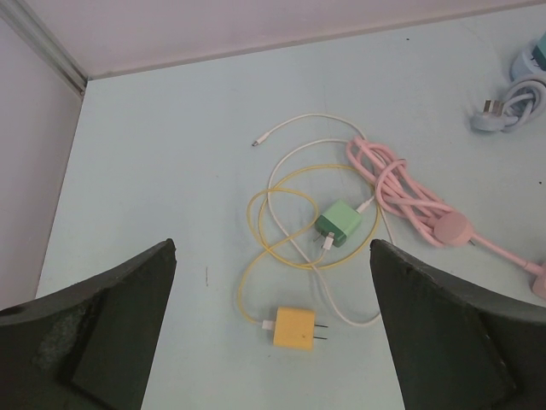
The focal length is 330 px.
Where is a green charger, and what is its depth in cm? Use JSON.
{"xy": [340, 222], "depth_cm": 39.8}
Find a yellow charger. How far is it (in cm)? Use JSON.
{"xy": [294, 326], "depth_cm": 35.8}
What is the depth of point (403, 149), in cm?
45.9
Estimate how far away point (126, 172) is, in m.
0.512
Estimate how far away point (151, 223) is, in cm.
46.8
